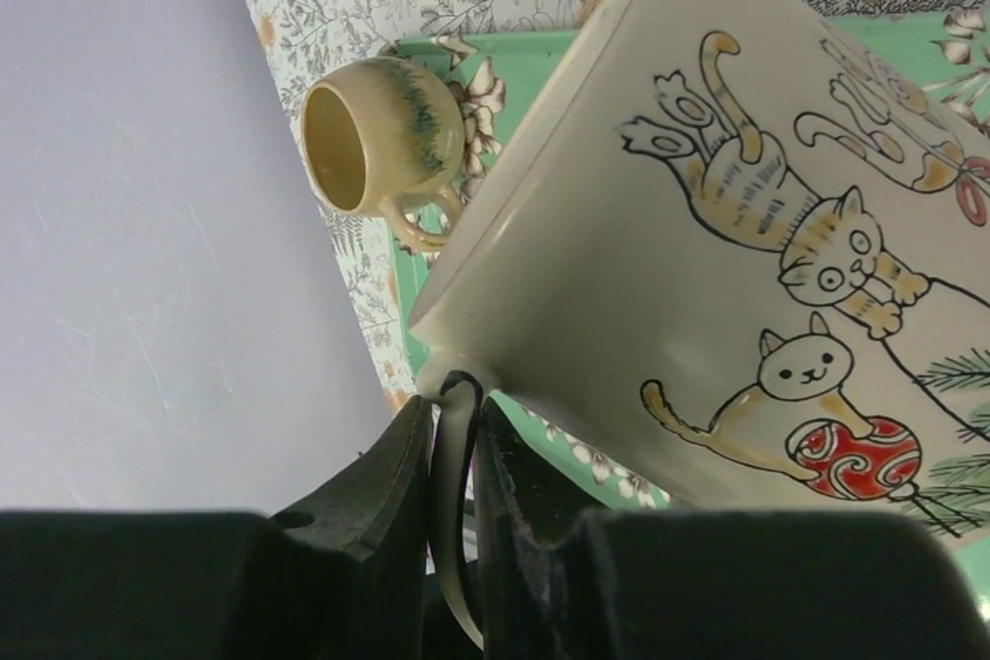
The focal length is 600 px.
<question>Is the mug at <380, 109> too wide for a 200 mm grip?
[A] Yes
[B] No</question>
<answer>[B]</answer>
<question>Could you work out how the mug at <380, 109> must move to reach the green tray at <492, 68>, in terms of the camera's left/right, up/down and forward/back?
[A] 68 mm right, 32 mm up and 17 mm forward
[B] 68 mm left, 32 mm up and 17 mm forward
[C] 68 mm left, 32 mm down and 17 mm forward
[D] 68 mm right, 32 mm down and 17 mm forward</question>
<answer>[A]</answer>
